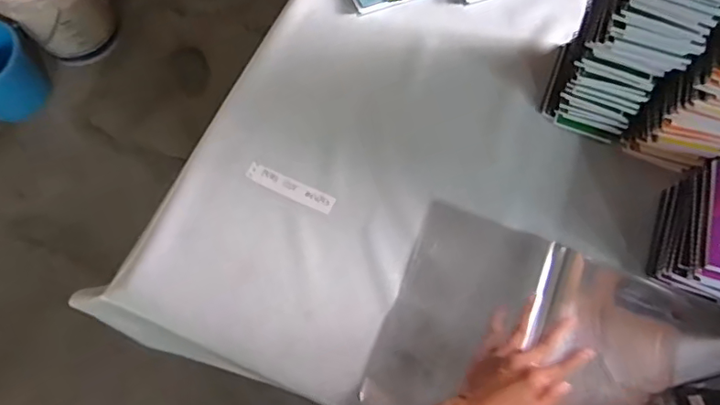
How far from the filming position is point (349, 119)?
745mm

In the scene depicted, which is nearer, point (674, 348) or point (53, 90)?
point (674, 348)

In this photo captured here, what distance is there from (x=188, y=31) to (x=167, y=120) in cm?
36.0

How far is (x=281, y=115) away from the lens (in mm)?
750

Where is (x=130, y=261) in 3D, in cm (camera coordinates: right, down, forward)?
(-28.4, 7.2, 68.8)

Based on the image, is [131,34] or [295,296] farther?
[131,34]

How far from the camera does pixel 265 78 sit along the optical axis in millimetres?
769

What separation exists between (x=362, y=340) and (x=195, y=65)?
1.436 metres

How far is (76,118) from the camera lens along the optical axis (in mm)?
1791

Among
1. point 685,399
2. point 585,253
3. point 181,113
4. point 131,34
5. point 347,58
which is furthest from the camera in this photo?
point 131,34

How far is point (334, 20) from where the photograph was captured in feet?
2.639

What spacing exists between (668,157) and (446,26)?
35.8cm

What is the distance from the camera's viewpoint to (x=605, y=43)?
57.8 centimetres

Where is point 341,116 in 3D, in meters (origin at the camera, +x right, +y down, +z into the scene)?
(-0.024, -0.119, 0.747)

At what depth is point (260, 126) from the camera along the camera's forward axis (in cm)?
74.2

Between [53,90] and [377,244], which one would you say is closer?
[377,244]

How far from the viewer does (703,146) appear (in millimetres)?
663

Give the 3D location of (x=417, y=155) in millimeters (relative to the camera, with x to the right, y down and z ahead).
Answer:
(78, -63, 719)

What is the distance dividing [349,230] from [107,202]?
115.5cm

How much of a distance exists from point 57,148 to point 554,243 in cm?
163.9

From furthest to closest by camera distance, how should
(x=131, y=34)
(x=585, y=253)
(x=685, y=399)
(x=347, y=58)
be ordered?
(x=131, y=34), (x=347, y=58), (x=585, y=253), (x=685, y=399)

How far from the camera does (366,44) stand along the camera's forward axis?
0.785m

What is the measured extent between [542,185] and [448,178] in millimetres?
123
